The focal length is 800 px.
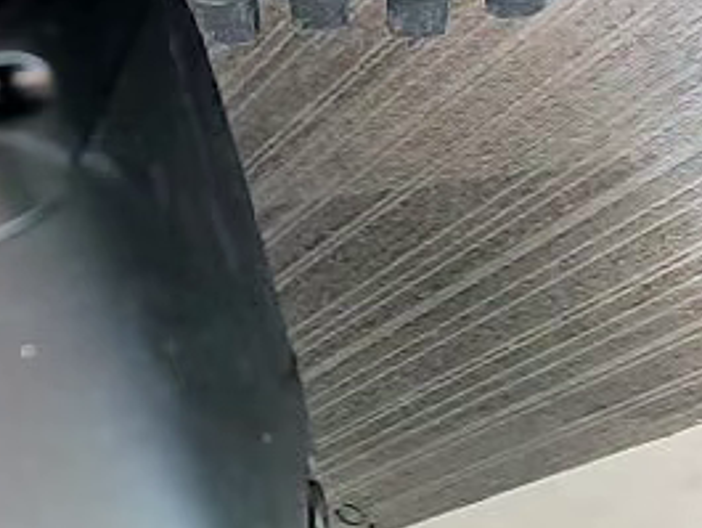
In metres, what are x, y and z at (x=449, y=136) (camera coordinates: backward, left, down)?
(-0.754, -0.093, -0.121)

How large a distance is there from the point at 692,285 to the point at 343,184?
34.7cm

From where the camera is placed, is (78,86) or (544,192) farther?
(544,192)

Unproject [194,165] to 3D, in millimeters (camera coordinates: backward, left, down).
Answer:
(-62, 12, -8)

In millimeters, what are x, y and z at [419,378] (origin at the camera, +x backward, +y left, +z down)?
(-916, -77, 127)

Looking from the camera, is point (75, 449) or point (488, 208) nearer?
point (75, 449)

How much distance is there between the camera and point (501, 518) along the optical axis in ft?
3.038

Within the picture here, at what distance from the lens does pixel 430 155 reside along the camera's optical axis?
0.770 meters

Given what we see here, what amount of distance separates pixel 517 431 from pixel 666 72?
1.401 feet

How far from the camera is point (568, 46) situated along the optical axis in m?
0.678

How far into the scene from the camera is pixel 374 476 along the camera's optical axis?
1.031 metres

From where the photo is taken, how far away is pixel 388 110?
30.02 inches

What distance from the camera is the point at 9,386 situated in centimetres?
5.3

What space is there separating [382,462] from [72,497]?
984 mm

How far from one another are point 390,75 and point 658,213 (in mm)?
274

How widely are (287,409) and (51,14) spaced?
0.143 ft

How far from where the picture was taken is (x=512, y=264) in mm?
796

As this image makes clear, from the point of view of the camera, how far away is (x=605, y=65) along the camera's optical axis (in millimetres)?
676

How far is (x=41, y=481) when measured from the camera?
0.185 ft

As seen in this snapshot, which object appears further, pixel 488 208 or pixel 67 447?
pixel 488 208
